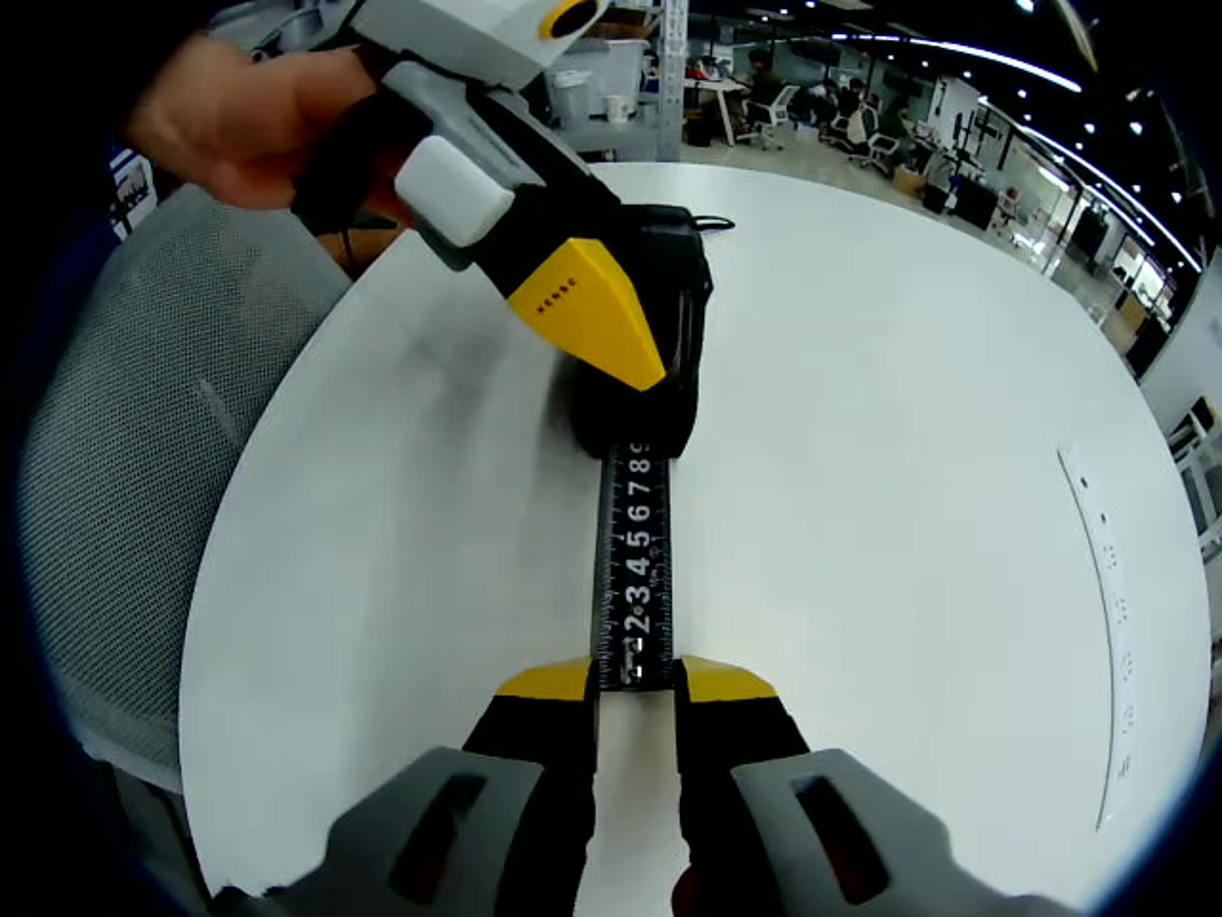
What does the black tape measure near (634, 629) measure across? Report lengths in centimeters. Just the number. 2.5
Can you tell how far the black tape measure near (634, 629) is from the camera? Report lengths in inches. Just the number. 4.6
